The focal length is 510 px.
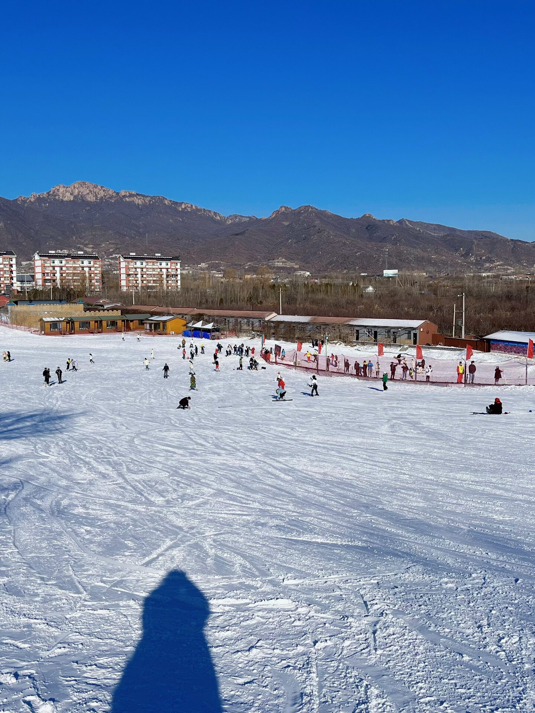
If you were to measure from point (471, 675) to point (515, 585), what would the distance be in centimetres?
211

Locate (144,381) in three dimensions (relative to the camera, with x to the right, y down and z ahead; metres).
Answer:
(-6.57, 1.36, 27.41)

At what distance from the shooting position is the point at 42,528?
8.60 metres

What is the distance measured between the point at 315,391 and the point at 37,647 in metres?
18.6

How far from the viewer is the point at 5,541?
26.5 ft

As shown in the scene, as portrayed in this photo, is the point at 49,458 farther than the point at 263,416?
No

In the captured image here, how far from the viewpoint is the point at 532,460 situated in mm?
12680

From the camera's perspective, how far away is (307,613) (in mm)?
6035

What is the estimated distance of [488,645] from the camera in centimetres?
539

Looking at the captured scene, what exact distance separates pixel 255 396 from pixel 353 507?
1386cm

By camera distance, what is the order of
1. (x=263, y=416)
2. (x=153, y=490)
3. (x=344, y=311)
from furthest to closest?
(x=344, y=311) > (x=263, y=416) > (x=153, y=490)

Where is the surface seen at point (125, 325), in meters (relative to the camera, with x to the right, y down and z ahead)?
(-17.57, -3.79, 63.50)

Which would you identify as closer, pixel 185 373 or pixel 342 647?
pixel 342 647

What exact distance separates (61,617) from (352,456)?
29.2 feet

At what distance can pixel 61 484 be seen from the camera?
11.2m

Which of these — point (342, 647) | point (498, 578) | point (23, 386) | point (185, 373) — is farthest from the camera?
point (185, 373)

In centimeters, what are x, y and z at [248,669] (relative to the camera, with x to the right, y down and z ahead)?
(-19, 310, 507)

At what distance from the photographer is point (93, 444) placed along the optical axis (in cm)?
1486

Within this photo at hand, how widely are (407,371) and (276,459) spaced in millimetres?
19078

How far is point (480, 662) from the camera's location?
513cm

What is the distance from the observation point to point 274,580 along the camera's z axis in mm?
6797

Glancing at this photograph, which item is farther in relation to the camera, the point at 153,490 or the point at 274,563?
the point at 153,490

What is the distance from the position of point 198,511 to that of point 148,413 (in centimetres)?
1051
